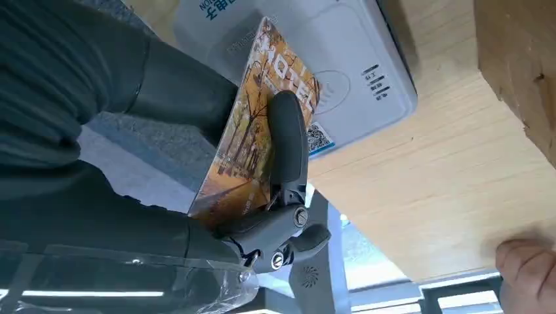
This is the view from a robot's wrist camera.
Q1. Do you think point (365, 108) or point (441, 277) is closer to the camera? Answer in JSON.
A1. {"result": "point (365, 108)"}

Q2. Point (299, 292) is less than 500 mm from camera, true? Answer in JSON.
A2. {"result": false}

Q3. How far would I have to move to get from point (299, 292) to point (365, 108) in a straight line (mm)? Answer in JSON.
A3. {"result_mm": 1180}

